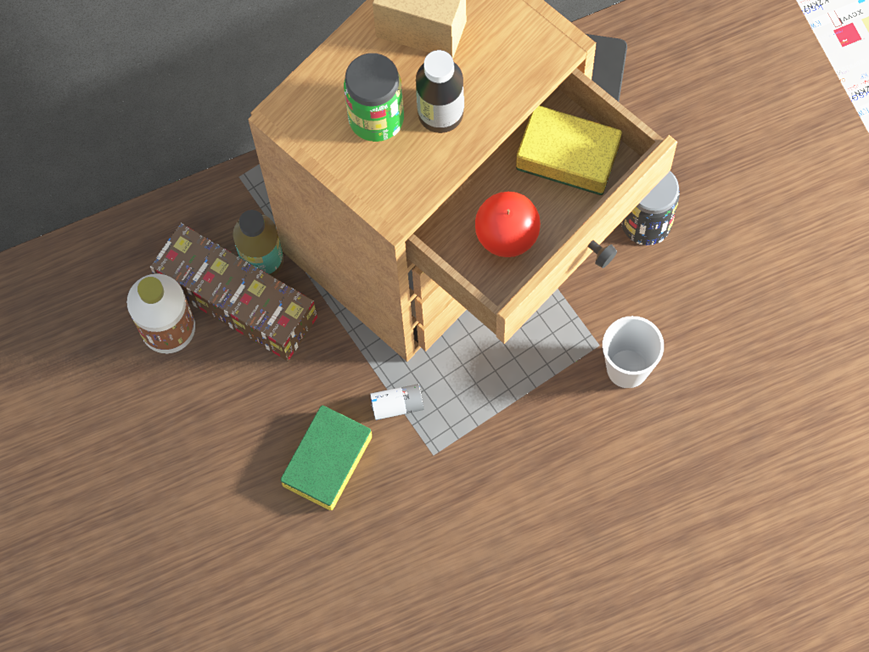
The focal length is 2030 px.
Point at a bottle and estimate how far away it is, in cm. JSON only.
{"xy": [161, 313], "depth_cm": 242.5}
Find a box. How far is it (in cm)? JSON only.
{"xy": [237, 292], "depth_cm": 248.5}
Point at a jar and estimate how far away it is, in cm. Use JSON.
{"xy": [653, 213], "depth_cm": 246.2}
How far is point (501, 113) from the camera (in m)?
2.177
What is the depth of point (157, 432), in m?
2.502
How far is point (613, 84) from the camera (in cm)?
262.7
